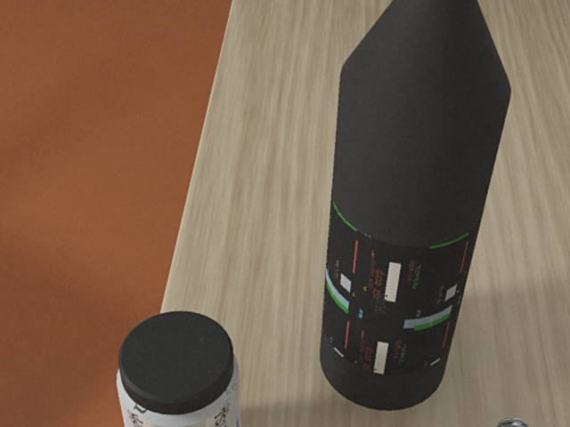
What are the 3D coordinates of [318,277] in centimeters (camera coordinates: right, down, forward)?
(2.6, 4.9, 65.6)

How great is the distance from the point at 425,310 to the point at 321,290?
155 mm

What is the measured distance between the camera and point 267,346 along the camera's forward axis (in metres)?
0.607

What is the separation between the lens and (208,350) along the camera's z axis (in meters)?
0.465

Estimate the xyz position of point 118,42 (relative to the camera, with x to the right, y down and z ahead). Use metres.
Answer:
(-0.471, -0.483, 2.414)

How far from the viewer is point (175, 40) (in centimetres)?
242.7

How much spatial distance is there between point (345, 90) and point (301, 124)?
36.4 cm

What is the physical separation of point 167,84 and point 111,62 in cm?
19.2

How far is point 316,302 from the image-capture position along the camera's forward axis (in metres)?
0.637

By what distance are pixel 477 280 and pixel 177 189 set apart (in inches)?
53.90

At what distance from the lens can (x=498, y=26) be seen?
93.2 centimetres

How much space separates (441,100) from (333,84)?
0.446m

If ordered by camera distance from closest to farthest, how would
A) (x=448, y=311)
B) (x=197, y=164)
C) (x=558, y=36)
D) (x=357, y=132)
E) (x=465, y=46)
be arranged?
(x=465, y=46)
(x=357, y=132)
(x=448, y=311)
(x=197, y=164)
(x=558, y=36)

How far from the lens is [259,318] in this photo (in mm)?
625

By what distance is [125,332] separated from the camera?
165.6cm

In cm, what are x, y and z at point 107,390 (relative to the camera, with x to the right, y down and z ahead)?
(-32.3, 32.3, 155.6)

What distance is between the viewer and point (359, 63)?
0.427 metres

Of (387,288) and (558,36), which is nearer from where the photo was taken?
(387,288)

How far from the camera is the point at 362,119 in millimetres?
425

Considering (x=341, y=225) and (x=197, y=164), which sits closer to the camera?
(x=341, y=225)

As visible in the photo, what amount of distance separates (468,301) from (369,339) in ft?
0.478

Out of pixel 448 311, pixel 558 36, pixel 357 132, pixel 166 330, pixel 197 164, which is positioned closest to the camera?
pixel 357 132
